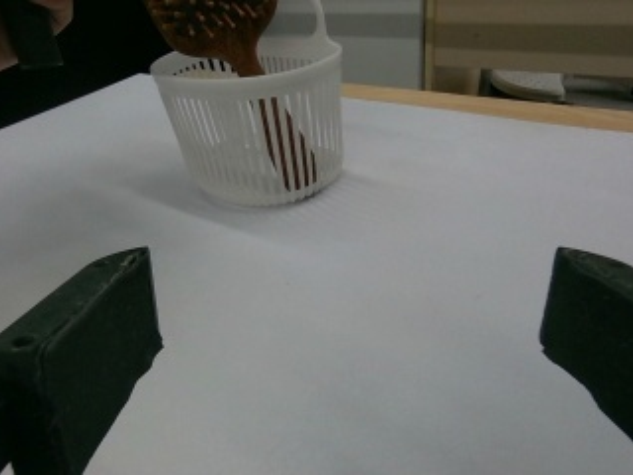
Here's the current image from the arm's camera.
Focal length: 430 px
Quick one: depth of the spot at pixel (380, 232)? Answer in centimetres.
about 27.2 centimetres

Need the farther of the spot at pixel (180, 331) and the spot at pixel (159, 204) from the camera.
the spot at pixel (159, 204)

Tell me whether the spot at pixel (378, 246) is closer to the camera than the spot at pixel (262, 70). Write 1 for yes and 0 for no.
1

